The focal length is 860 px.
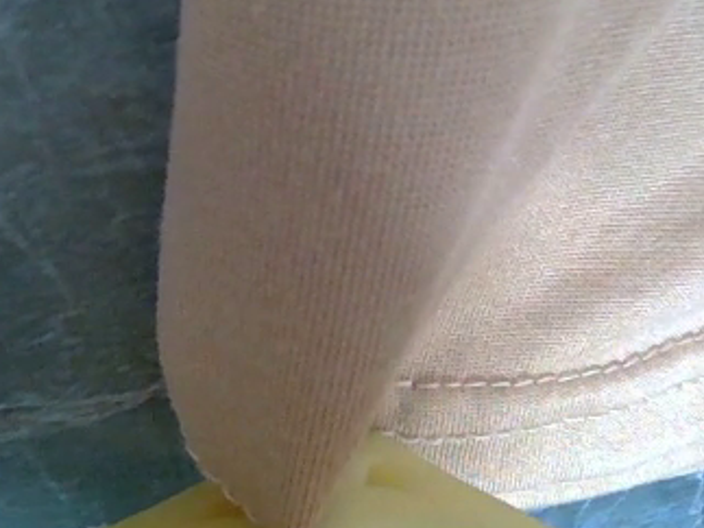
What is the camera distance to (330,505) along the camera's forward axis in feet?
0.244

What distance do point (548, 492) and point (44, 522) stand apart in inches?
2.52

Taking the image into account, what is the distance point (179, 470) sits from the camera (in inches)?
3.69

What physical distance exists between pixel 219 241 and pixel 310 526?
2.6 centimetres

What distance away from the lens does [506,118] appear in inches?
2.40

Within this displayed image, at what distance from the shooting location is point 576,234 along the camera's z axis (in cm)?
8.6

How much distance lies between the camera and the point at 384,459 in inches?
3.25

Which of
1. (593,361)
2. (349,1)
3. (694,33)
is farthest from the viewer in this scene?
(593,361)

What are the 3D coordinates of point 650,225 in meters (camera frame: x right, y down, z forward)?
(0.030, -0.004, 0.090)

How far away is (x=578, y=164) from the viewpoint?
0.079m

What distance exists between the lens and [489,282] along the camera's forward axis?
8.5cm

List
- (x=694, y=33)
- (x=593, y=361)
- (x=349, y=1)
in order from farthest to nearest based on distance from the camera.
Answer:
1. (x=593, y=361)
2. (x=694, y=33)
3. (x=349, y=1)

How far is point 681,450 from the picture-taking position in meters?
0.128

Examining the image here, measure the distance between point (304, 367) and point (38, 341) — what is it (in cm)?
2.4

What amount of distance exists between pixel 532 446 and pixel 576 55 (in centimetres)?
5.5

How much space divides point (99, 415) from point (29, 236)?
0.080 feet

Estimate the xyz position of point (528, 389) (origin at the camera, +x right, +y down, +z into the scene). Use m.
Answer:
(0.020, 0.014, 0.100)

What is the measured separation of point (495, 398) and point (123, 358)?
0.139 ft

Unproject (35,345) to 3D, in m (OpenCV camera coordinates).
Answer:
(-0.027, 0.007, 0.073)

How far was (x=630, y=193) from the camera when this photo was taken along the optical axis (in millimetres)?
85

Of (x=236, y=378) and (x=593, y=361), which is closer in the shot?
(x=236, y=378)

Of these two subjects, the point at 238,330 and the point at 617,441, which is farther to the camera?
the point at 617,441

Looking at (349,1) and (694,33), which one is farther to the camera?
(694,33)
